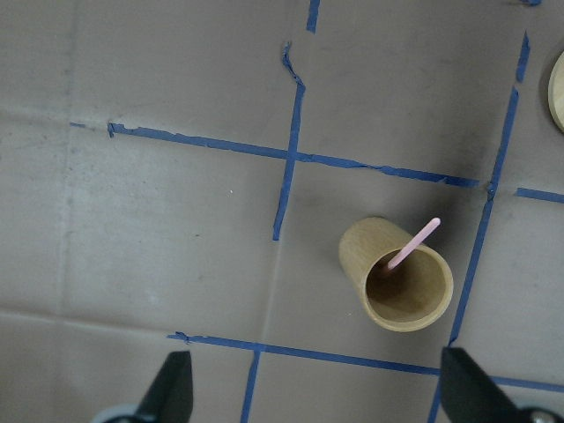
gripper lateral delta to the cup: right by 11 cm
